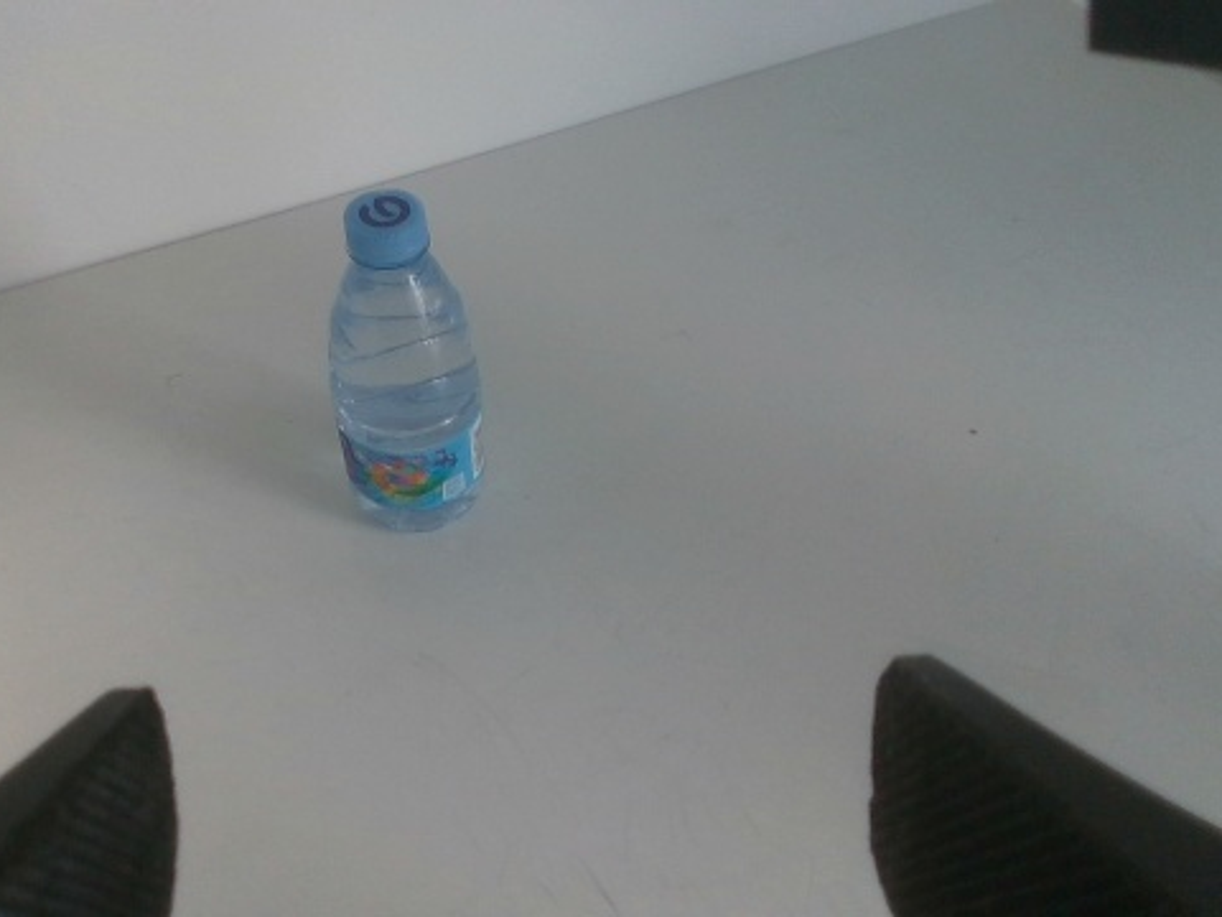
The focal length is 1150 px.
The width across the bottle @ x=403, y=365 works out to 5.9cm.
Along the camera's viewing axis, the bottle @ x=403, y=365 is 45.9cm out.
